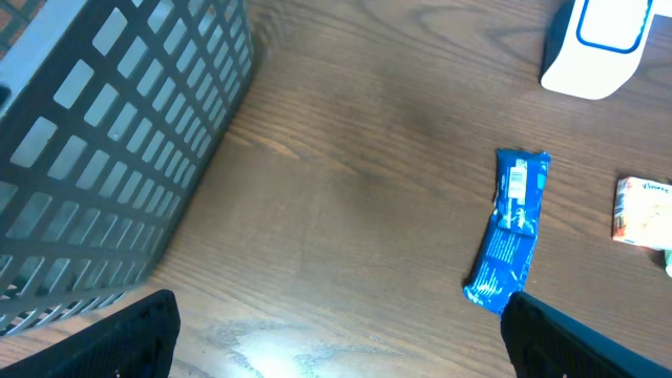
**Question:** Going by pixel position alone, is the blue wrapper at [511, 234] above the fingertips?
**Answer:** yes

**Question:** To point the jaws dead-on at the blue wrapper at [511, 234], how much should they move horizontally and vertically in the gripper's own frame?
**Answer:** right 19.2 cm, down 13.8 cm

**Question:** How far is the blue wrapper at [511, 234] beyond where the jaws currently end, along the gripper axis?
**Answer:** 24.5 cm

